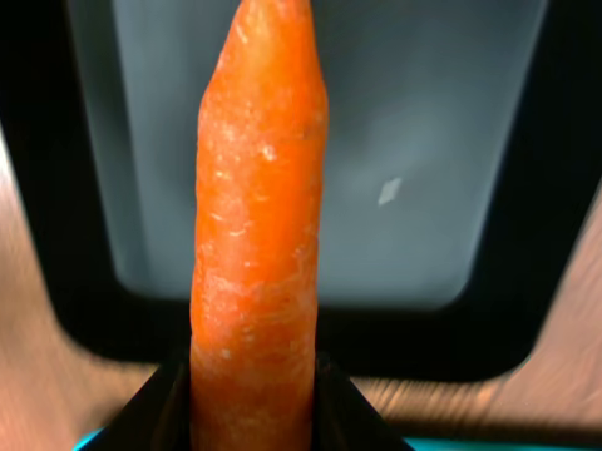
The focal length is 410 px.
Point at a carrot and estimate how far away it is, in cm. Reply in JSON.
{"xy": [260, 226], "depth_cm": 7.0}
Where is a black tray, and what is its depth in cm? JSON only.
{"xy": [551, 251], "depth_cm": 14.0}
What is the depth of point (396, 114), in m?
0.155
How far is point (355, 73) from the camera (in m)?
0.149
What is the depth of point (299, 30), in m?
0.066
